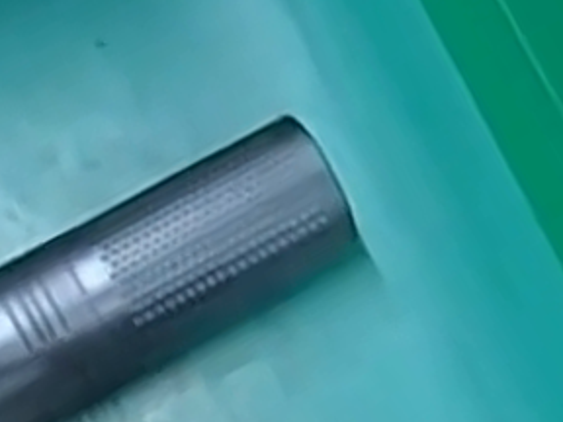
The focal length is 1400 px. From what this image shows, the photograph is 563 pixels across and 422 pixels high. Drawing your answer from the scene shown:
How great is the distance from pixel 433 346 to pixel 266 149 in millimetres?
107

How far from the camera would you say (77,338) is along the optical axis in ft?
1.617

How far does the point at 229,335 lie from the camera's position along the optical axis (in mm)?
541

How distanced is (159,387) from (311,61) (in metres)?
0.160

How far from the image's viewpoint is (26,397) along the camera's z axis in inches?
19.54

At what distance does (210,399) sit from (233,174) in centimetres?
8.9

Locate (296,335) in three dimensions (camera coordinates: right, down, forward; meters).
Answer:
(0.006, 0.048, 0.542)

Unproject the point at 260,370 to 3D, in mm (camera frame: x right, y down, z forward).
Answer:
(-8, 62, 538)

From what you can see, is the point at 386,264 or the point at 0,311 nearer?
the point at 0,311

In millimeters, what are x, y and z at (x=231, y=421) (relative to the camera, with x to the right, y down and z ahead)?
(-19, 80, 531)

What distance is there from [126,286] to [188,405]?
0.062 m

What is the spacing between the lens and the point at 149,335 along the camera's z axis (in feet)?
1.647

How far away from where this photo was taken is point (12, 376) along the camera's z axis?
19.30 inches

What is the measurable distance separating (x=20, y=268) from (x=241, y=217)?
81 millimetres

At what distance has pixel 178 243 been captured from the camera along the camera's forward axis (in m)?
0.501

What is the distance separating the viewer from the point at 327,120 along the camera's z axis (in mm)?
582

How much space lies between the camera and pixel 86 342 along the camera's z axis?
49.5 centimetres

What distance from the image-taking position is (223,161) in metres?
0.513

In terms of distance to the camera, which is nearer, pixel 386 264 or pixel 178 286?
pixel 178 286

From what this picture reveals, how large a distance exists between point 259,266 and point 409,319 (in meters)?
0.079
